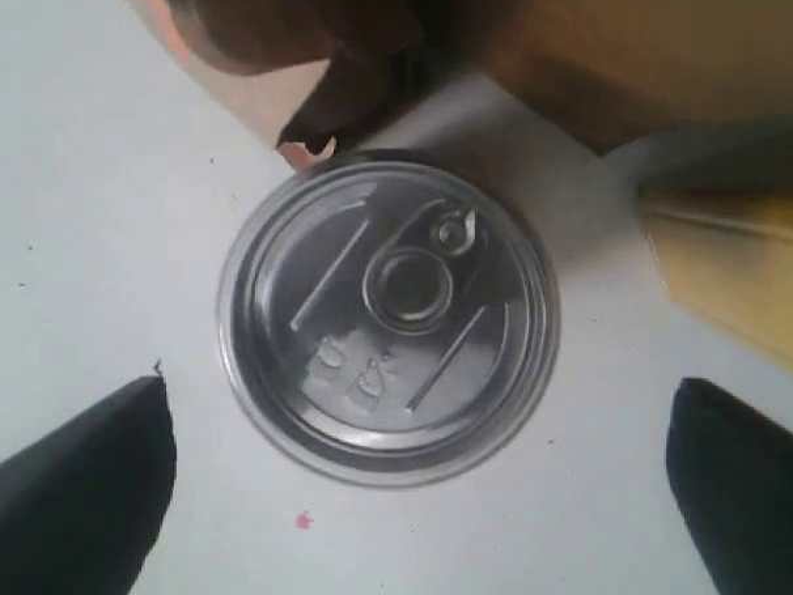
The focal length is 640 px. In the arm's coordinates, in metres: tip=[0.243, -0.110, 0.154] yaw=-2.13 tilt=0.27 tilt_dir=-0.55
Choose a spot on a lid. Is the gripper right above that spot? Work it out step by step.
Lid: at (387, 315)
Where the gripper would land: (424, 376)
Error right in the picture ≈ -0.008 m
Error up in the picture ≈ 0.014 m
Picture right, in the arm's axes = (cos(yaw), sin(yaw)) = (cos(-2.13), sin(-2.13)) = (-0.531, -0.848)
Picture up, in the arm's axes = (-sin(yaw), cos(yaw)) = (0.848, -0.531)
Move = error right * picture right + error up * picture up = -0.008 * (-0.531, -0.848) + 0.014 * (0.848, -0.531) = (0.016, -0.001) m
Goal = tip + move = (0.243, -0.110) + (0.016, -0.001) = (0.259, -0.111) m
Length of the move = sqrt(0.016^2 + (-0.001)^2) = 0.016 m
Lined up (within 0.02 m)? 0.016 < 0.02, so yes
